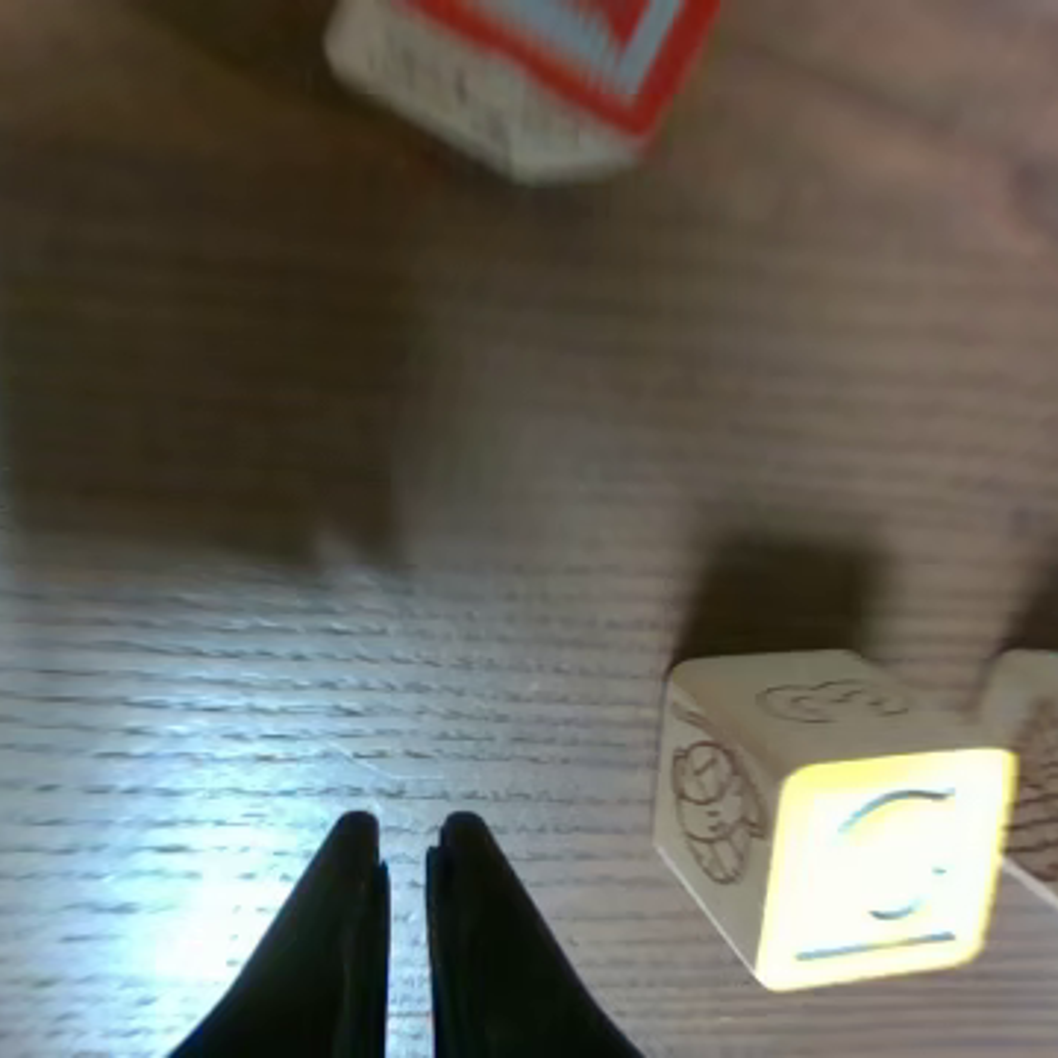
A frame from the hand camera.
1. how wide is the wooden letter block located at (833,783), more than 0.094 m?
nope
